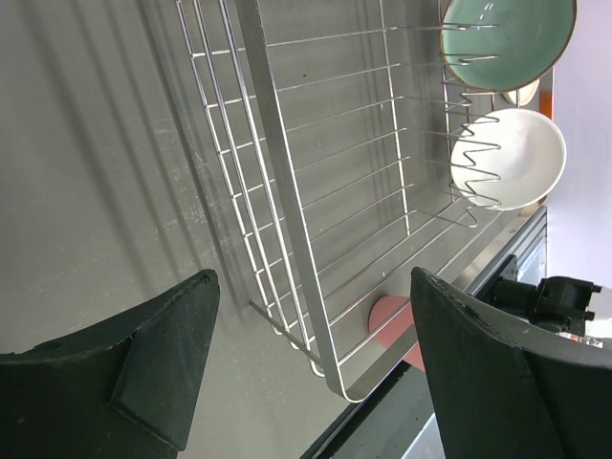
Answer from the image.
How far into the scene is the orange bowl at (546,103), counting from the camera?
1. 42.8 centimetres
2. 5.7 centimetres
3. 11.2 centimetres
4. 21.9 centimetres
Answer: 1.
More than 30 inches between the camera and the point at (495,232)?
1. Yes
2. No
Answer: 2.
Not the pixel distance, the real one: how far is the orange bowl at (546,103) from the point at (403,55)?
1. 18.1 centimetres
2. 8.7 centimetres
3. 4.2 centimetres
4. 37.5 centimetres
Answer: 1.
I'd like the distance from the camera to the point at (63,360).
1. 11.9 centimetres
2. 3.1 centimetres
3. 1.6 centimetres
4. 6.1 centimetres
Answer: 4.
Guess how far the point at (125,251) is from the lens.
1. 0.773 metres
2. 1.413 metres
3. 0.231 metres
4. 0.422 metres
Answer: 3.
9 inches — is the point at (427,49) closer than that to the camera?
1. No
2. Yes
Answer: 1.
